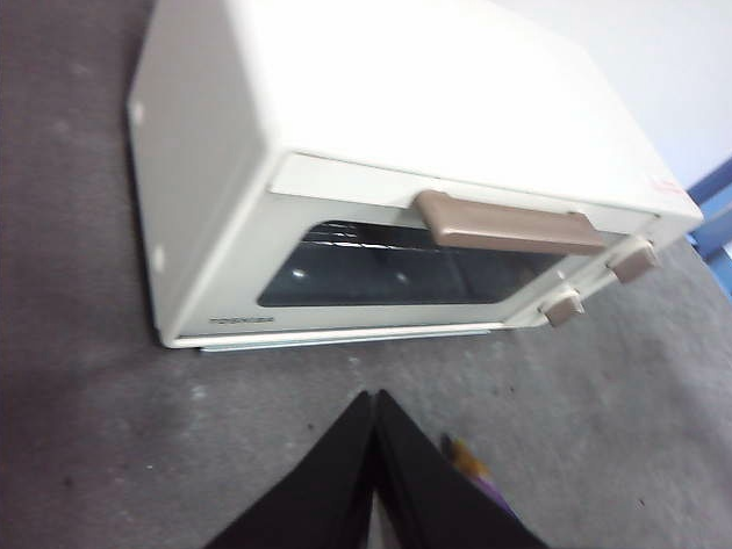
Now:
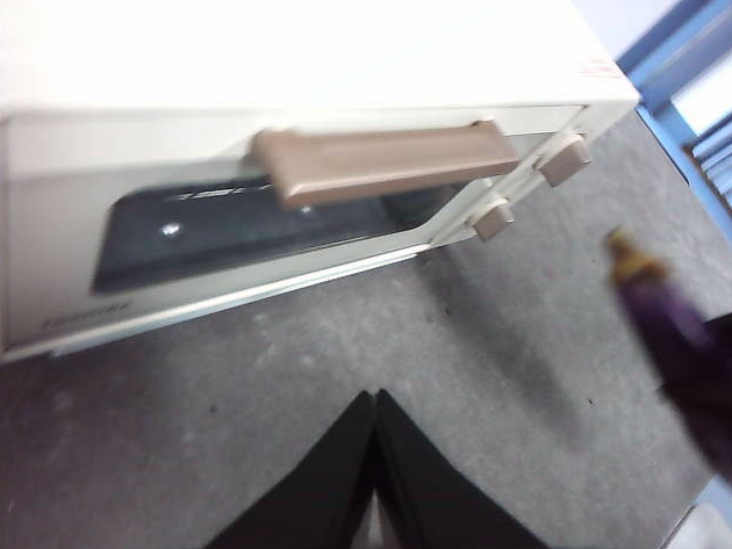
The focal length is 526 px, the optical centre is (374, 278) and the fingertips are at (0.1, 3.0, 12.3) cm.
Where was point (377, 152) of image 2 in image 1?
[499, 218]
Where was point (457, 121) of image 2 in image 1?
[557, 209]
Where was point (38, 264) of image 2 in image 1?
[242, 264]
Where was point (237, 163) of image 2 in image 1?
[396, 214]
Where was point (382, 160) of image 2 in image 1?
[502, 225]
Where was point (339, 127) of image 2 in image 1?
[475, 196]
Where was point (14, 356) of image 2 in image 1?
[181, 344]
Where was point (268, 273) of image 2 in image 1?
[372, 319]
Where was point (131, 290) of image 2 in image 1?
[281, 307]
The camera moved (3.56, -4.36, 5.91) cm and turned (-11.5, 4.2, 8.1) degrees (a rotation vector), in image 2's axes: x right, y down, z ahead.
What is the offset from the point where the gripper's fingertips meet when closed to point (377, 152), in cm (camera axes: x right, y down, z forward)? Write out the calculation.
Same point in image 1: (499, 218)
Lens distortion: small
Corrected for the turn = (499, 218) rotated by (11.5, -4.2, -8.1) degrees = (446, 94)
Parallax in x = 446 - 377 = 69 px
Pixels from centre = 446 - 374 = 72 px
Depth = (focal length × move right - pixels from centre × move ahead) / parallax = (526 × 3.56 - 72 × 5.91) / 69 = (1872.56 - 425.52) / 69 = 1447.04 / 69 = 21.0 cm
Right of the camera = (x - centre x) × depth / focal length = (377 - 374) × 21.0 / 526 = 0.1 cm
Down from the camera = (y - centre y) × depth / focal length = (152 - 278) × 21.0 / 526 = -5.0 cm
From the fingertips = (right, down, depth) - fingertips = (0.1, -5.0, 21.0) - (0.1, 3.0, 12.3) = (0.0, -8.0, 8.7) cm
Between the fingers? no
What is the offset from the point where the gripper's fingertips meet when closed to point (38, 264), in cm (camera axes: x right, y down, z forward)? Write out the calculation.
Same point in image 1: (242, 264)
Lens distortion: small
Corrected for the turn = (242, 264) rotated by (11.5, -4.2, -8.1) degrees = (188, 178)
Parallax in x = 188 - 38 = 150 px
Pixels from centre = 188 - 374 = -186 px
Depth = (focal length × move right - pixels from centre × move ahead) / parallax = (526 × 3.56 - (-186) × 5.91) / 150 = (1872.56 - (-1099.26)) / 150 = 2971.82 / 150 = 19.8 cm
Right of the camera ≈ -12.5 cm
Down from the camera ≈ -0.5 cm
From the fingertips = (right, down, depth) - fingertips = (-12.5, -0.5, 19.8) - (0.1, 3.0, 12.3) = (-12.6, -3.5, 7.5) cm
Between the fingers? no
